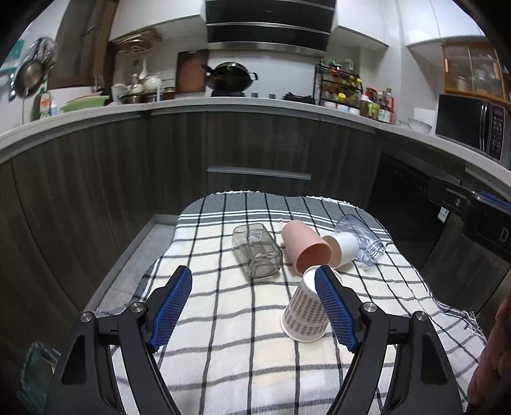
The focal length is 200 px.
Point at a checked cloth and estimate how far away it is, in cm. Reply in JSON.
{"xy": [227, 358], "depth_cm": 19.8}
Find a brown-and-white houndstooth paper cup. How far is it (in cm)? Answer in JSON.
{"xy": [304, 320], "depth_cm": 21.2}
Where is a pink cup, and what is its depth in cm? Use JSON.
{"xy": [311, 254], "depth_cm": 35.6}
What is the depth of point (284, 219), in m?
0.519
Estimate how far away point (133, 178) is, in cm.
90.9
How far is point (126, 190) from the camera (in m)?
0.867
